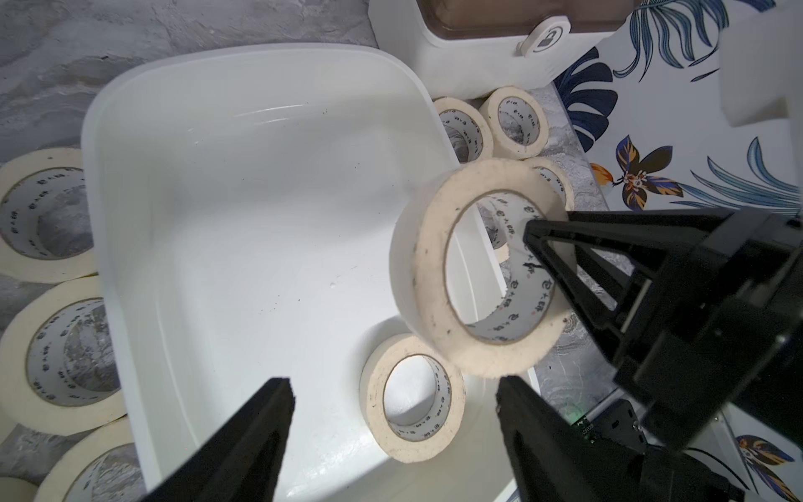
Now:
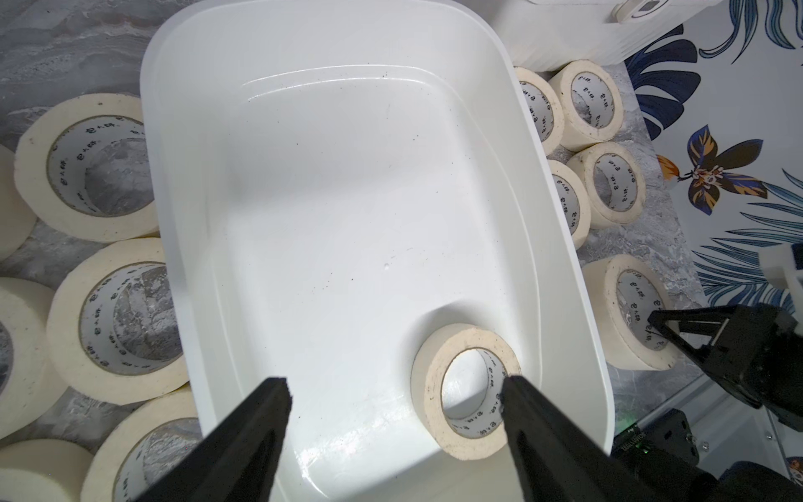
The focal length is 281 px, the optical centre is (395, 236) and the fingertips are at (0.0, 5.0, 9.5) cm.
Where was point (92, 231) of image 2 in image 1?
[41, 274]
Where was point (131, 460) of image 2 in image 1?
[77, 490]
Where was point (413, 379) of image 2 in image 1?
[361, 390]
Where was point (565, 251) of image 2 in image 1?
[488, 261]
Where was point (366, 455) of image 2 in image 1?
[318, 468]
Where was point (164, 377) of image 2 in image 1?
[109, 405]
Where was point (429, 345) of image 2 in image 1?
[375, 356]
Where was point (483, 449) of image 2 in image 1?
[427, 451]
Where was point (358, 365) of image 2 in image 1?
[306, 381]
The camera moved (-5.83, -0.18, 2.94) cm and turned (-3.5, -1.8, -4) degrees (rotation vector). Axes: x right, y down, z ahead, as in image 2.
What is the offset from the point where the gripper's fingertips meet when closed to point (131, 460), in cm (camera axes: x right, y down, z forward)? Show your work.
In image 1: (77, 490)
Lens distortion: small
Without the rotation = (77, 490) rotated by (3.5, 1.8, 4) degrees = (96, 433)
Parallax in x = 96 - 131 = -35 px
Pixels from centre = 96 - 395 = -299 px
Depth = (focal length * move right - pixels from centre * move ahead) / parallax = (281 * (-5.83) - (-299) * 2.94) / (-35) = (-1638.23 - (-879.06)) / (-35) = -759.17 / (-35) = 21.7 cm
Right of the camera ≈ -20.3 cm
Down from the camera ≈ 16.3 cm
Offset = (right, down, depth) - fingertips = (-20.3, 16.3, 21.7) - (0.0, 5.0, 9.5) = (-20.3, 11.3, 12.2) cm
Between the fingers? no
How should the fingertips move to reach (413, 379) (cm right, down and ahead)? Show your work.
In image 1: (361, 390)
Lens distortion: small
Without the rotation = (361, 390) rotated by (3.5, 1.8, 4) degrees = (361, 366)
Parallax in x = 361 - 413 = -52 px
Pixels from centre = 361 - 395 = -34 px
Depth = (focal length * move right - pixels from centre * move ahead) / parallax = (281 * (-5.83) - (-34) * 2.94) / (-52) = (-1638.23 - (-99.96)) / (-52) = -1538.27 / (-52) = 29.6 cm
Right of the camera ≈ 1.9 cm
Down from the camera ≈ 14.2 cm
Offset = (right, down, depth) - fingertips = (1.9, 14.2, 29.6) - (0.0, 5.0, 9.5) = (1.9, 9.2, 20.1) cm
Between the fingers? no
